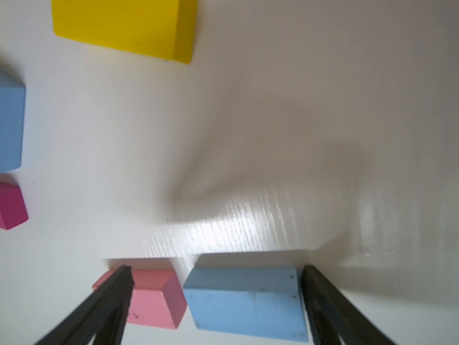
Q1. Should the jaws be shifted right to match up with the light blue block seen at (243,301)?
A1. Yes.

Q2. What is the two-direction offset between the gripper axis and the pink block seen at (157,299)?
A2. 3.3cm to the left and 2.3cm down.

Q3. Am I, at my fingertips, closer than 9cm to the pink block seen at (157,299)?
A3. Yes.

